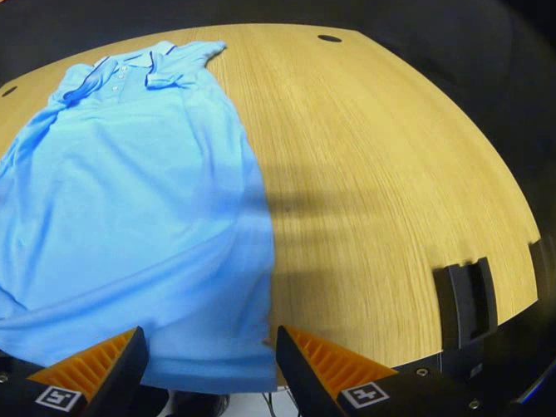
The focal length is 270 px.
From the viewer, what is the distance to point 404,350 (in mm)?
142

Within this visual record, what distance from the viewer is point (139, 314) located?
0.13 metres

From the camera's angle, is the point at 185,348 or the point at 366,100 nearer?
the point at 185,348

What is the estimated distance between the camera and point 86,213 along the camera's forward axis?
172 mm

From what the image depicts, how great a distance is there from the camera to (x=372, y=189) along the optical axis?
0.22m

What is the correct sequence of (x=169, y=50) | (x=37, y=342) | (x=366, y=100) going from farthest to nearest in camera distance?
(x=169, y=50) → (x=366, y=100) → (x=37, y=342)

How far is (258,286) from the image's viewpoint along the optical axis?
0.16 meters

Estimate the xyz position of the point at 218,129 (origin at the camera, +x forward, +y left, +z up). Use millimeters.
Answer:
(236, 52, 85)

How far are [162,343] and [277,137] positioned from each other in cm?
21.2

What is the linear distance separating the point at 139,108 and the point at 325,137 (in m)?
0.21

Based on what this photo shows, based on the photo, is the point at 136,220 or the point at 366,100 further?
the point at 366,100

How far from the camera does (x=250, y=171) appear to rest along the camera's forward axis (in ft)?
0.68

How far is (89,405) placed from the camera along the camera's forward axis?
0.156ft

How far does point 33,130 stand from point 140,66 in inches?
8.59

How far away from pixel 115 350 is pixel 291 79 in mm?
370

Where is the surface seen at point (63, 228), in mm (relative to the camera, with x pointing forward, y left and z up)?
(161, 168, -16)

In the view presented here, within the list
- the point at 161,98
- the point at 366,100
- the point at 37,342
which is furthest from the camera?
the point at 366,100

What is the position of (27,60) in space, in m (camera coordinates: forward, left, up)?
(0.396, 0.675, 0.537)

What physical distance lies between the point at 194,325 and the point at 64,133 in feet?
0.94

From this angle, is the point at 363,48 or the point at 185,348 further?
the point at 363,48

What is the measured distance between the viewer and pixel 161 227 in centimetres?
17.4

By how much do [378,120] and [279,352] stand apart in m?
0.28

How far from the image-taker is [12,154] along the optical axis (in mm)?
193
